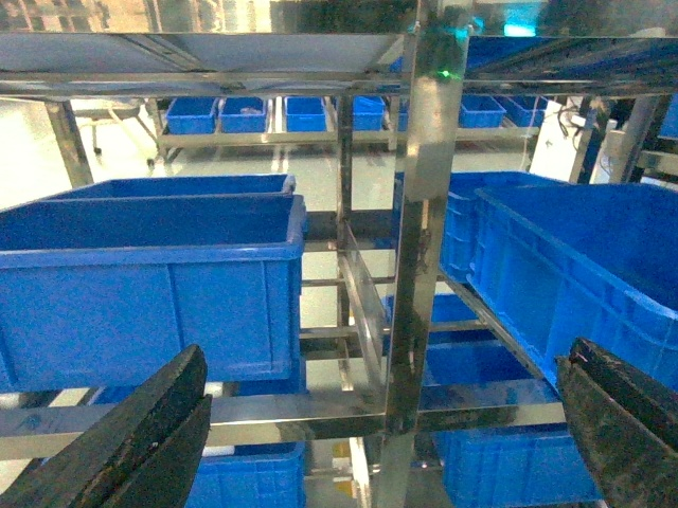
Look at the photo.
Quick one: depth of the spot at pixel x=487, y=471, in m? Approximately 0.764 m.
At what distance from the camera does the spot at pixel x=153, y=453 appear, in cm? Approximately 7.6 cm.
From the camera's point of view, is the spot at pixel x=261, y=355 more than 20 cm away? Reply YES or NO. YES.
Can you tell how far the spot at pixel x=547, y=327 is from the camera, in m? Approximately 0.508 m.
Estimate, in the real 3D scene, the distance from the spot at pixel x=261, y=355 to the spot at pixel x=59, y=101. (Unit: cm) Approximately 82.7 cm.
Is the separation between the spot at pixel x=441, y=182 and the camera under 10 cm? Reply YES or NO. NO.
